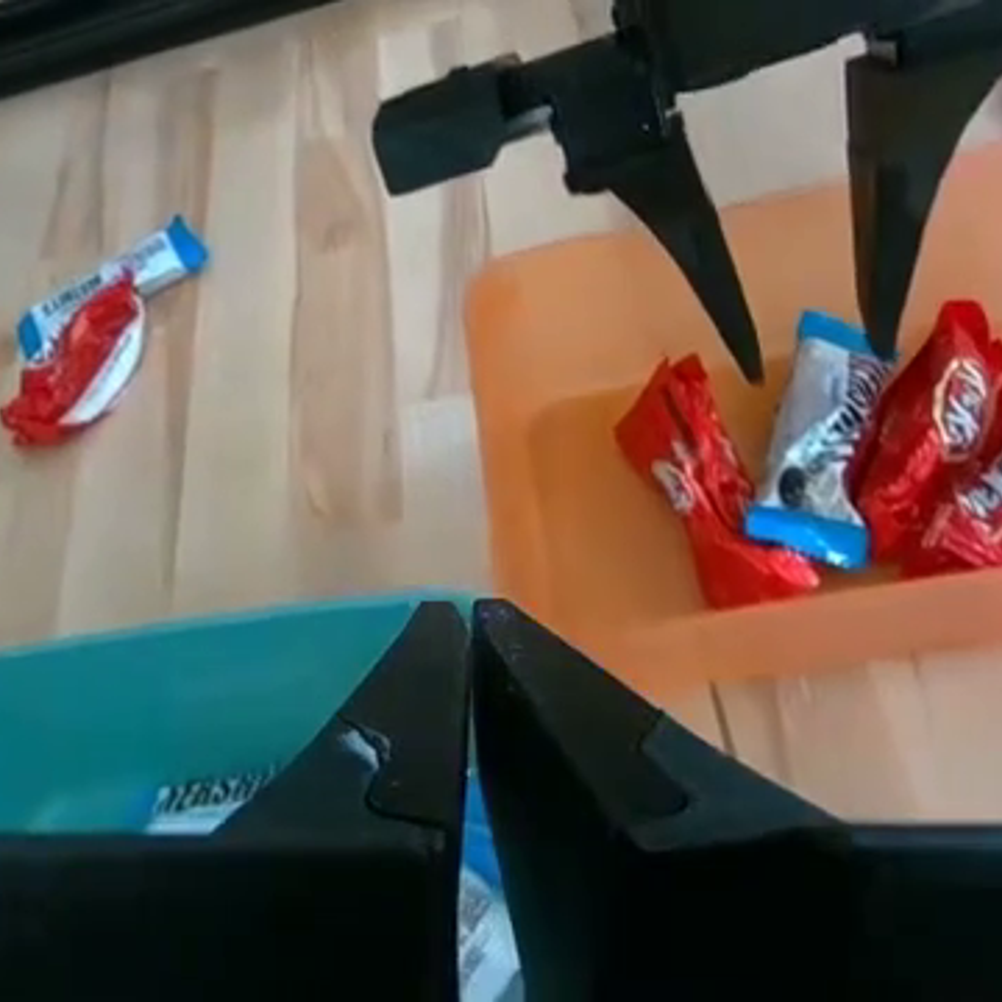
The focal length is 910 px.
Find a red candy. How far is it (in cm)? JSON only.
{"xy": [939, 393], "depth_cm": 25.6}
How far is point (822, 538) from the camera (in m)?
0.248
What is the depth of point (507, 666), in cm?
8.7
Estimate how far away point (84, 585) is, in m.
0.335
